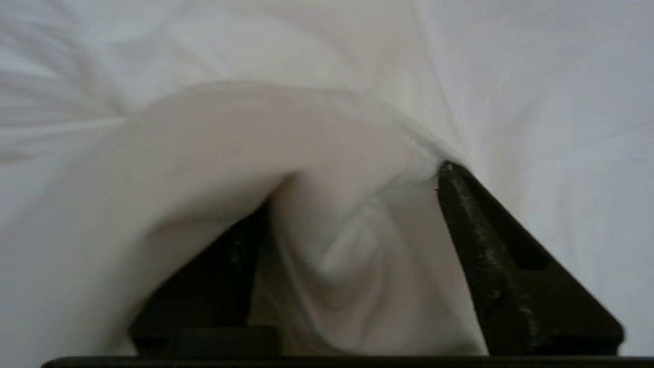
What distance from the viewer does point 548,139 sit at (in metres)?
0.220

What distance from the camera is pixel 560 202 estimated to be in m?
0.208

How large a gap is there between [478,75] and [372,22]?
0.092 m

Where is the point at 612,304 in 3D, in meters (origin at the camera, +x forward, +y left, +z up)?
(0.190, -0.166, -0.069)

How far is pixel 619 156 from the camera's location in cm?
21.4

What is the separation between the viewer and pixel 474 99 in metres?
0.235

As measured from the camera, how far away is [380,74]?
24.3cm

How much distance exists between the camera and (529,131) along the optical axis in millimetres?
223

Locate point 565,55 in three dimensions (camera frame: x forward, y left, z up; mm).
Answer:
(244, -178, 98)

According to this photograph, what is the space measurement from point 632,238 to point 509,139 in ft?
0.300

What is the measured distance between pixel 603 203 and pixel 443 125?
109 mm

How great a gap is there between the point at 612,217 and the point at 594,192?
0.057 ft

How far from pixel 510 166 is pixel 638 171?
80 millimetres

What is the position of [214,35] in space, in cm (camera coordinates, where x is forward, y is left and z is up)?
(25.0, 8.6, 11.5)

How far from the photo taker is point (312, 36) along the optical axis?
0.253 meters

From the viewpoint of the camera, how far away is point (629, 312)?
0.188 metres

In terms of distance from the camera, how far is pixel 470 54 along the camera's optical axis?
0.820ft

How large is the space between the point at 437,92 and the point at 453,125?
1.15 inches
